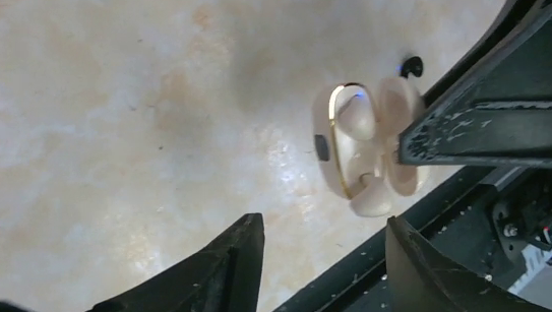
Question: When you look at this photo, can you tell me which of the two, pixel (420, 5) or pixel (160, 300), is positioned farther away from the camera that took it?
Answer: pixel (420, 5)

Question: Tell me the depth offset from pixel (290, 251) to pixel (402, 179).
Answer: -14.8 cm

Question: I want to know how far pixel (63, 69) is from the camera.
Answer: 26.3 cm

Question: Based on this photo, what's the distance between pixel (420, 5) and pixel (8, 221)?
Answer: 32.9 cm

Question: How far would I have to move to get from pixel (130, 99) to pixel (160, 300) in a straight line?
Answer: 21.8 cm

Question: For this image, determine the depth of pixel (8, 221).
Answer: 26.0 cm

